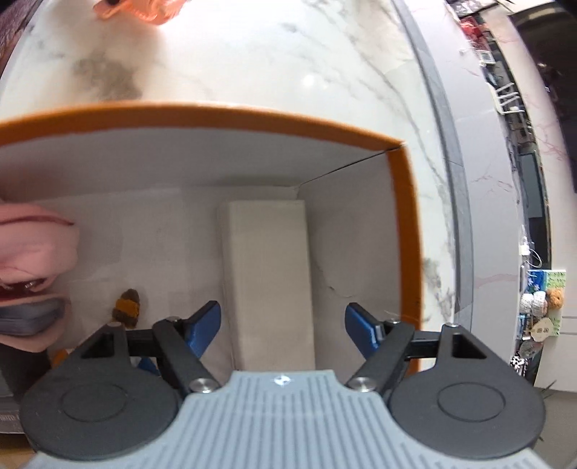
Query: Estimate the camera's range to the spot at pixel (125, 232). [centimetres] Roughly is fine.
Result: ~16 centimetres
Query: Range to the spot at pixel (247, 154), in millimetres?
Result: ~132 millimetres
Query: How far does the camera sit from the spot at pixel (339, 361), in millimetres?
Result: ~183 millimetres
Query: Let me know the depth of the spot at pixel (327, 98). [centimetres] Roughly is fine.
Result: ~25 centimetres
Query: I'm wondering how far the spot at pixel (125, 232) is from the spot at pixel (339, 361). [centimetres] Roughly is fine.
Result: ~18 centimetres
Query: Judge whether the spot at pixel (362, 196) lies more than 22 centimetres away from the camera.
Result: No
